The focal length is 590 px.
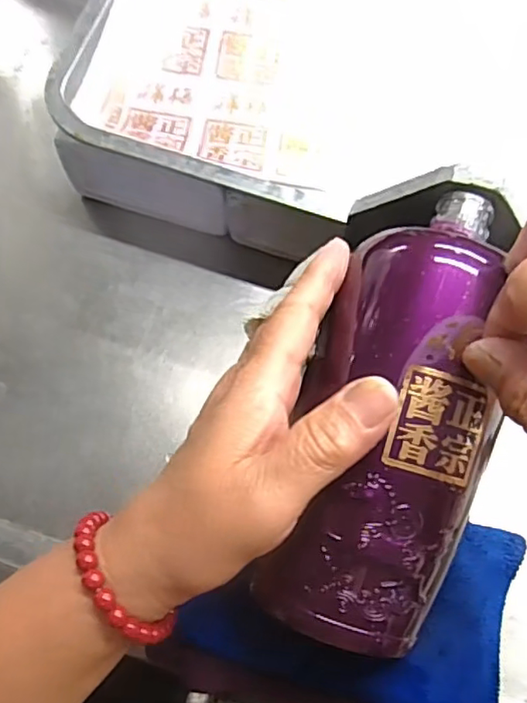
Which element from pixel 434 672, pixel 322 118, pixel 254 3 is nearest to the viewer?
pixel 434 672

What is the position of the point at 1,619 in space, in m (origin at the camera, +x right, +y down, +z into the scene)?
(-0.098, 0.101, 0.210)

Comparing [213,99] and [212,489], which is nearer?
[212,489]

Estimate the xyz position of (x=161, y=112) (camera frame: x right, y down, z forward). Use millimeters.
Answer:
(-60, -137, 381)

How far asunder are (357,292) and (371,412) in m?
0.069

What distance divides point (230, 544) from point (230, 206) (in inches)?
9.29

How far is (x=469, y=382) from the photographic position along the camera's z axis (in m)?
0.222

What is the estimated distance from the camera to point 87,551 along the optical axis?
208 mm

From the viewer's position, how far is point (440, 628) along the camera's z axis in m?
0.252

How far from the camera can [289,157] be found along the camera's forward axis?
36.6cm

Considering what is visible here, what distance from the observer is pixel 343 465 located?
0.635 feet

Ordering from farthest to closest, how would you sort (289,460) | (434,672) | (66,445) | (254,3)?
(254,3) → (66,445) → (434,672) → (289,460)

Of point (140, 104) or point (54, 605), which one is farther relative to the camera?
point (140, 104)

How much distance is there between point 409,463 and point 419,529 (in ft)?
0.082

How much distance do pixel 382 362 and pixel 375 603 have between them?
0.093m

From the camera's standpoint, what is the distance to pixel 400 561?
0.678 feet

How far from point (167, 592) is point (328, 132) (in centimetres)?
28.6

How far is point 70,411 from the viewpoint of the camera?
0.352 meters

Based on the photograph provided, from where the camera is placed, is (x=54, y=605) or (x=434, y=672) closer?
(x=54, y=605)

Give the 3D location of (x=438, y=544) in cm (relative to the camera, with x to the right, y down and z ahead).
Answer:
(6.7, 7.4, 21.5)

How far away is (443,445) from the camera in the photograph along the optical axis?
213mm

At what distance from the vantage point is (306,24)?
1.361ft

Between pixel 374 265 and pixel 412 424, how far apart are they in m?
0.072
